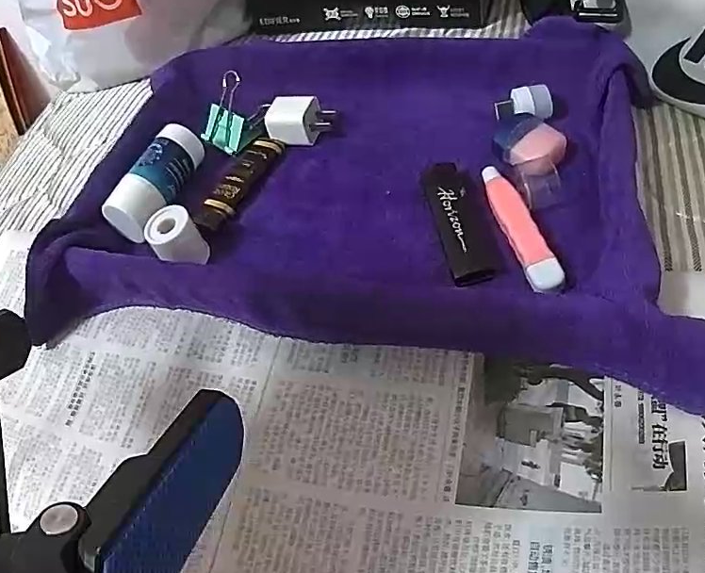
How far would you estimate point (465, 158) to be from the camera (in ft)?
1.104

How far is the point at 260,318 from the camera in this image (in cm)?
29.1

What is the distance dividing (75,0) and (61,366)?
0.295m

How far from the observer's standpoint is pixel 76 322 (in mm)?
338

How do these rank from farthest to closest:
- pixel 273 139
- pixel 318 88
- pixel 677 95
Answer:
pixel 318 88
pixel 273 139
pixel 677 95

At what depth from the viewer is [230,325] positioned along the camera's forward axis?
311 millimetres

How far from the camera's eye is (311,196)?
0.347 metres

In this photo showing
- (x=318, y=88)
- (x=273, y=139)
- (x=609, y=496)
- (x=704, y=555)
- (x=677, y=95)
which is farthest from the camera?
(x=318, y=88)

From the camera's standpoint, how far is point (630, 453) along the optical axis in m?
0.218

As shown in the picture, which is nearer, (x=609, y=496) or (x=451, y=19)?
(x=609, y=496)

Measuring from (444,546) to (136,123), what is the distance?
0.339m

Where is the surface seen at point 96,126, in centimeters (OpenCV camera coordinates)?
(-23.7, -13.3, 47.4)

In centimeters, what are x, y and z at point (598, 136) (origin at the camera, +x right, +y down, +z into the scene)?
(14.5, -9.0, 31.7)

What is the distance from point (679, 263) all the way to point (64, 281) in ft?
1.142

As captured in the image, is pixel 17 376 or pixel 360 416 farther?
pixel 17 376

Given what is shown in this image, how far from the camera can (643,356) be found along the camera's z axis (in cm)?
21.9

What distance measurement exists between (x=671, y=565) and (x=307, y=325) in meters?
0.194

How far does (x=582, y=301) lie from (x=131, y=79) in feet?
1.498

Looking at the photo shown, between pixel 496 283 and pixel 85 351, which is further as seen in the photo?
pixel 85 351

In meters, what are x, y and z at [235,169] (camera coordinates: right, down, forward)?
(-0.077, -0.073, 0.363)

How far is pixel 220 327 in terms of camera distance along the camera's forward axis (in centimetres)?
31.2

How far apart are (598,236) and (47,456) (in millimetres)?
325

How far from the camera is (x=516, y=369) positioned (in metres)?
0.256
